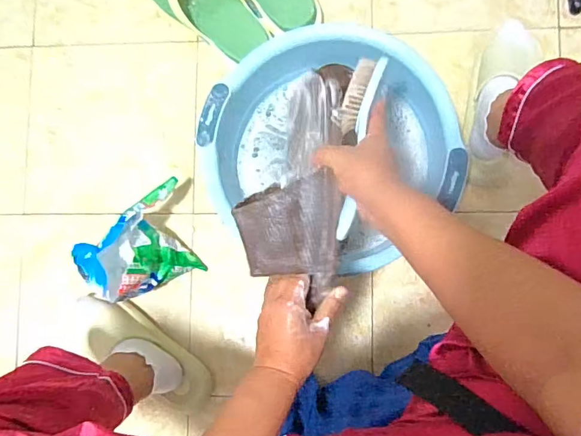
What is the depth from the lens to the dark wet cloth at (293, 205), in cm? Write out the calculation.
Edges: (320, 72), (307, 308)
Physical span parallel to the image plane ≈ 26.3 cm
Span in the image = sqrt((320 - 307)^2 + (308 - 72)^2) = 236 px
Focal length ≈ 460 px
Depth = focal length * physical span / span in the image = 460 * 26.3 / 236 = 51.3 cm
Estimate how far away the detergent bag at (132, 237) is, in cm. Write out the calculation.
Edges: (174, 176), (97, 297)
Physical span parallel to the image plane ≈ 23.3 cm
Span in the image = sqrt((174 - 97)^2 + (297 - 176)^2) = 143 px
Depth = focal length * physical span / span in the image = 460 * 23.3 / 143 = 75.0 cm
